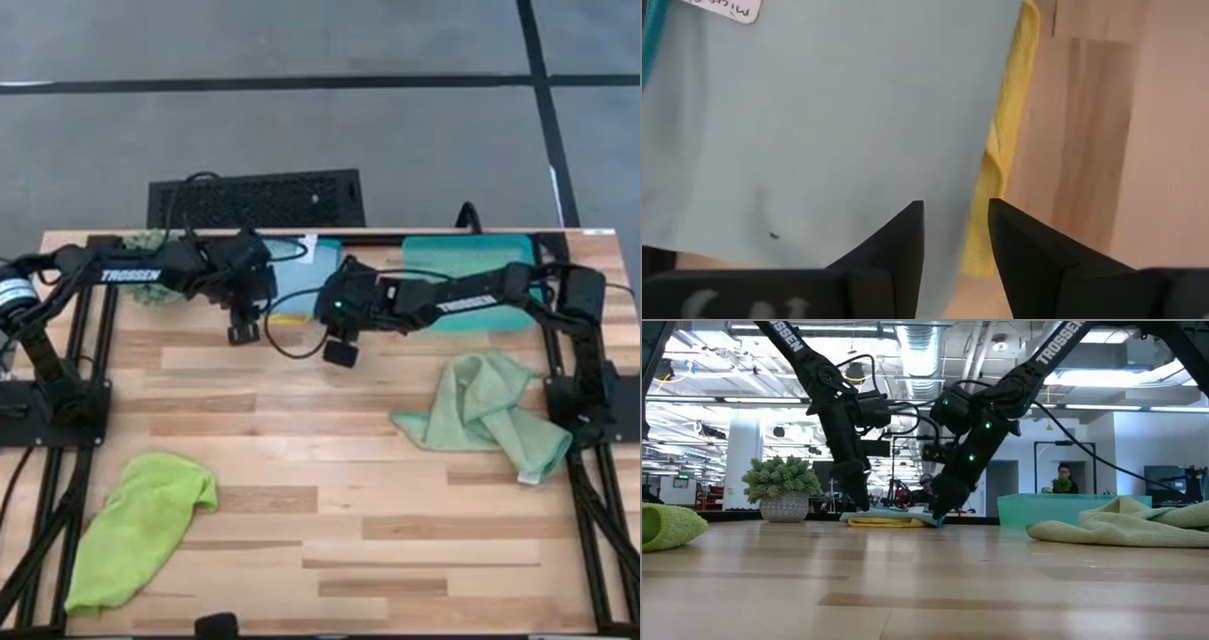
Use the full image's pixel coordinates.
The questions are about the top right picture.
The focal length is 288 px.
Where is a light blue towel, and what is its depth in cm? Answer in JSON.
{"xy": [838, 115], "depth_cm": 14.5}
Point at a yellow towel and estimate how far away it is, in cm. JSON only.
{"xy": [1005, 151], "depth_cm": 13.2}
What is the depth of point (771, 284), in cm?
3.5
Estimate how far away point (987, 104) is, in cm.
13.6
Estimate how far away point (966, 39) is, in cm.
13.7
